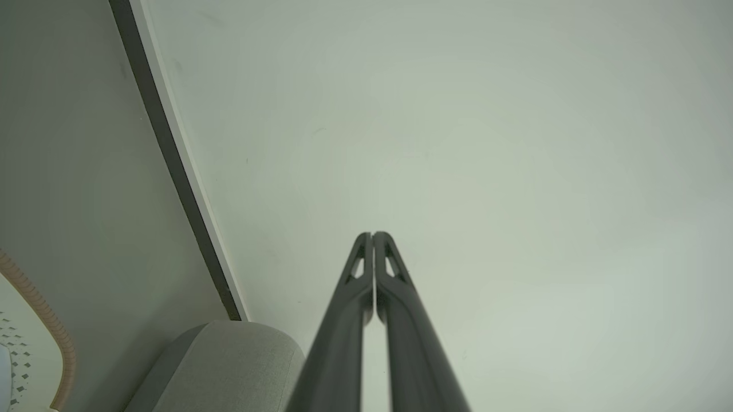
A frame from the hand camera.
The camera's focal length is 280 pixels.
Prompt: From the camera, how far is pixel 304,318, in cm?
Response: It's roughly 93.1 centimeters from the lens.

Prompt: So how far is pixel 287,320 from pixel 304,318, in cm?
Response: My estimate is 6.3 centimeters.

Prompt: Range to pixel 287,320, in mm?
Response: 941 millimeters, roughly.

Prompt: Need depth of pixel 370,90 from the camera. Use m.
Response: The camera is 0.556 meters from pixel 370,90.

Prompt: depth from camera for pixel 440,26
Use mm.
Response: Around 495 millimeters.

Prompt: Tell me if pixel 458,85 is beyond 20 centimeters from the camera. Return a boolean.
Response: True

